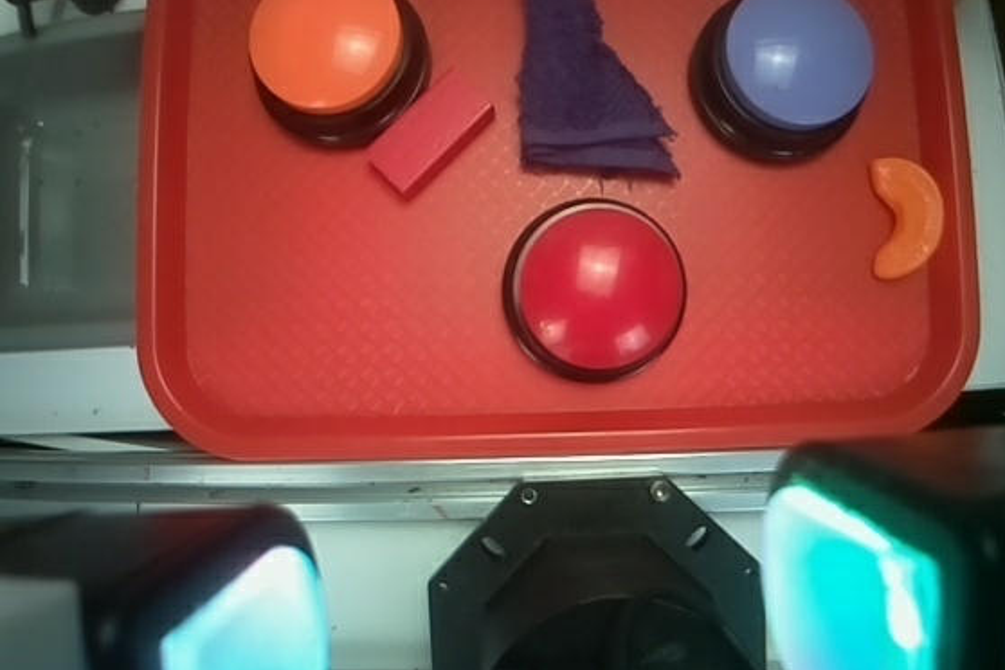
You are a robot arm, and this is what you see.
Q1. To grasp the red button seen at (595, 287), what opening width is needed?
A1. That'd be about 0.077 m.

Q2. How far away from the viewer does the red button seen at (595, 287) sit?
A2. About 0.248 m.

